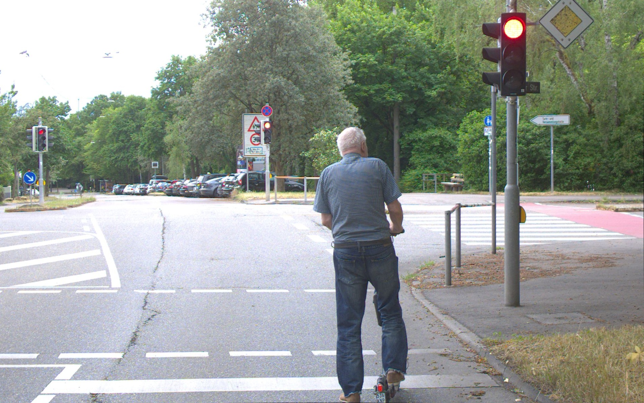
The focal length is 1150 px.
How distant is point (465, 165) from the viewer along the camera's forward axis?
5995cm

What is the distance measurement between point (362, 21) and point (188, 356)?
5329 centimetres

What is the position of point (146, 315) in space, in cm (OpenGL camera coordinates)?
(-183, -124, -1211)

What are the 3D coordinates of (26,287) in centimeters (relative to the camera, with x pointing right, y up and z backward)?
(-372, -114, -1460)

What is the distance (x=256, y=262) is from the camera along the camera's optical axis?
59.8 ft

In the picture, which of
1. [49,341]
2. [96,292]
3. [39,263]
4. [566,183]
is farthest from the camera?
[566,183]

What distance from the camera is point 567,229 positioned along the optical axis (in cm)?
2602

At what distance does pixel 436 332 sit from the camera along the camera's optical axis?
36.2 ft

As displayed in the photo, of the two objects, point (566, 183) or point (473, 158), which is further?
point (473, 158)

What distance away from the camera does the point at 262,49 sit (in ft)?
174

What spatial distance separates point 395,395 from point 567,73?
44798 mm

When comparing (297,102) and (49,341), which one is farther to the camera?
(297,102)

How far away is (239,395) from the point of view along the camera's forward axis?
7.98 metres

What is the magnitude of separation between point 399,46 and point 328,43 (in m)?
8.64

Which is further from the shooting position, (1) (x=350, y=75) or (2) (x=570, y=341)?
(1) (x=350, y=75)

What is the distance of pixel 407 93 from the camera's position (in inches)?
2396

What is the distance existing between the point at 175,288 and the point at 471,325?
15.4 ft

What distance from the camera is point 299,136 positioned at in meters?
52.8

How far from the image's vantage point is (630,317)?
11.3 m

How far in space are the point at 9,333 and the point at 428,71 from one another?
5180 centimetres

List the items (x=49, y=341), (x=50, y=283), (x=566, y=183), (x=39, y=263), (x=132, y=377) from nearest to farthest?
(x=132, y=377), (x=49, y=341), (x=50, y=283), (x=39, y=263), (x=566, y=183)

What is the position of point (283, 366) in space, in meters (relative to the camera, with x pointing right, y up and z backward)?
(-0.29, -1.34, -9.15)

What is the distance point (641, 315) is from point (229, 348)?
13.7 ft
